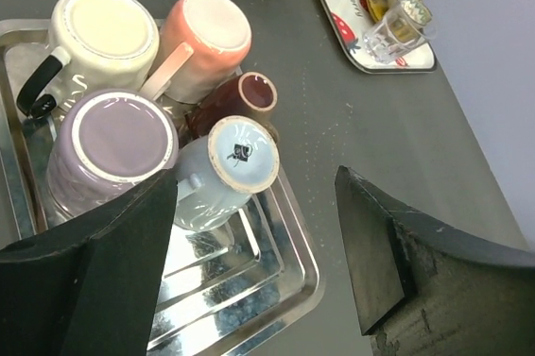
Which way along the image's horizontal axis does the tray near (242, 279) need to go to meet the cream mug near (103, 37)? Reply with left or right. left
From the viewpoint of the camera, is the purple mug near (116, 139) to the right or left of the pale blue mug near (227, 166)? left
is the pale blue mug near (227, 166) down or up from the tray near (242, 279) in the frame up
